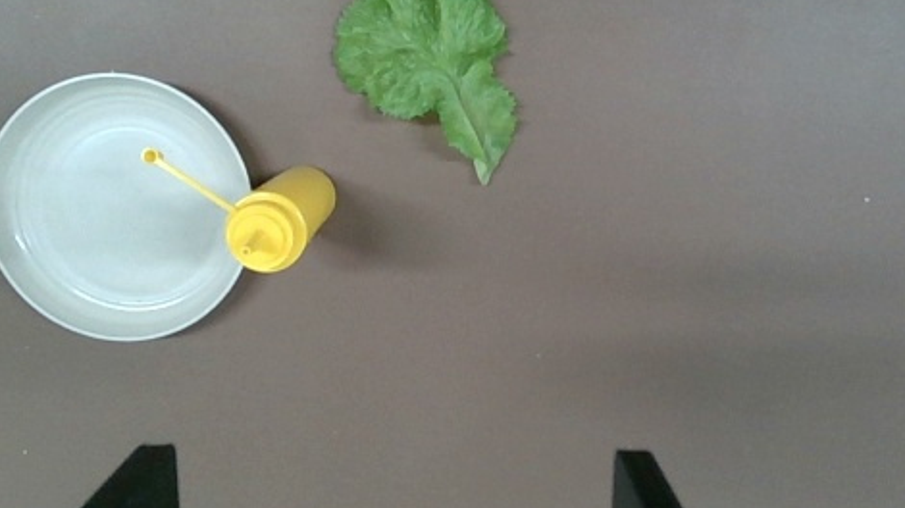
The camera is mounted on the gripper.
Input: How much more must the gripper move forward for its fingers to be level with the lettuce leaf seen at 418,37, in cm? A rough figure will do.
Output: About 39 cm
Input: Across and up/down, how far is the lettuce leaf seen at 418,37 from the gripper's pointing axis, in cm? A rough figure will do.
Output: 1 cm left, 13 cm up
